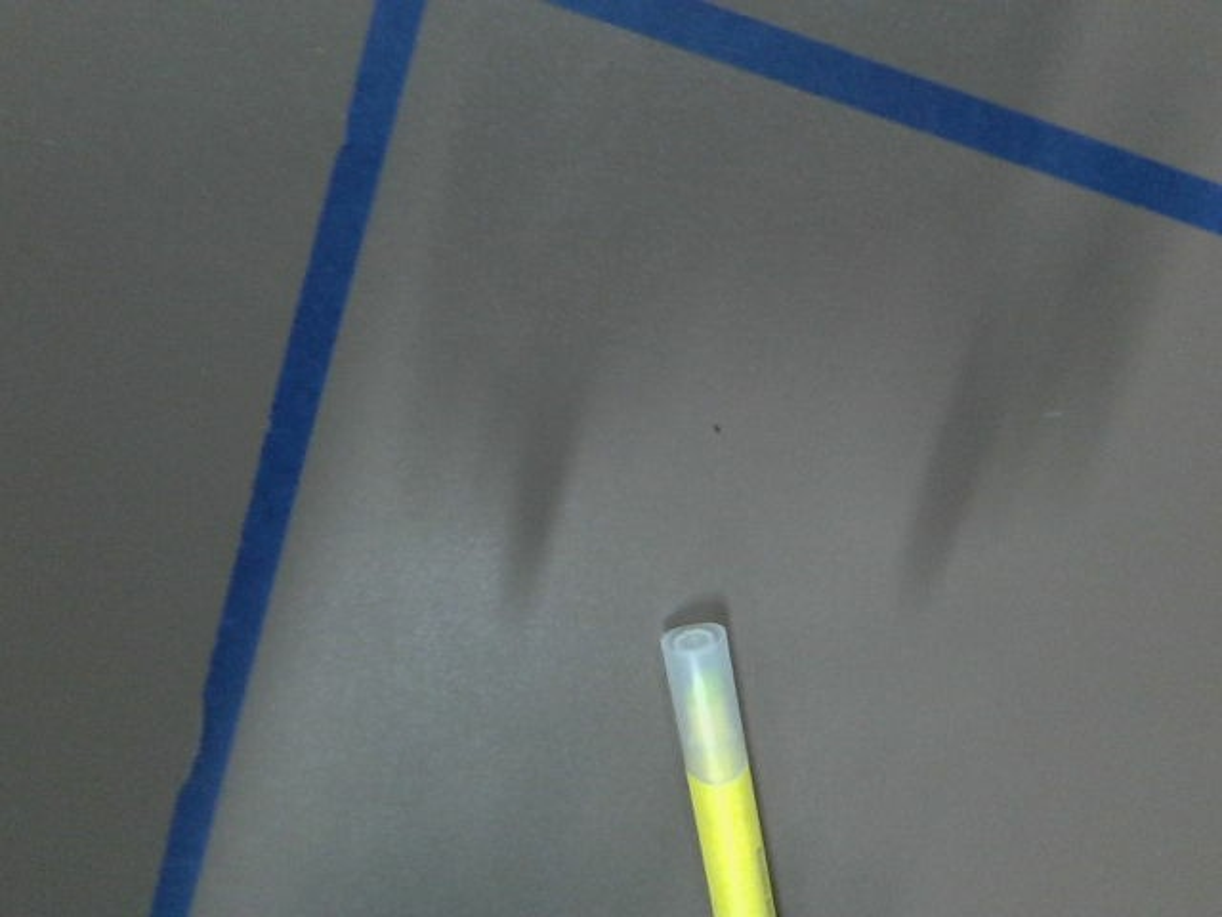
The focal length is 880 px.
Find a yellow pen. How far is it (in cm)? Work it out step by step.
Pixel: (701, 692)
Edge pixels: (688, 778), (749, 767)
Apparent span = sqrt((749 - 688)^2 + (778 - 767)^2) = 62 px
True span ≈ 1.5 cm
Distance from the camera = focal length * true span / apparent span = 880 * 1.5 / 62 = 21.3 cm
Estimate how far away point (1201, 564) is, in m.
0.212
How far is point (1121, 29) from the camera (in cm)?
18.2
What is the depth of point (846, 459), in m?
0.204
